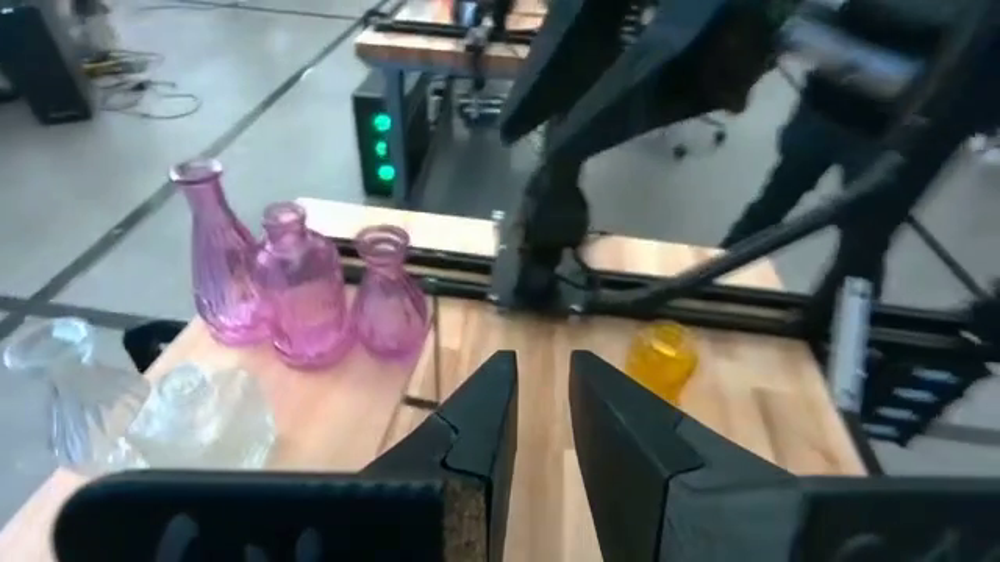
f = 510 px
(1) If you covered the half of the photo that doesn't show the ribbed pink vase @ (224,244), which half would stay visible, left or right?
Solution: Left
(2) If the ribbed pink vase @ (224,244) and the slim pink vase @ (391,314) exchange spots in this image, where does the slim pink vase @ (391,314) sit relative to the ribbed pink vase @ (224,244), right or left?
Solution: Left
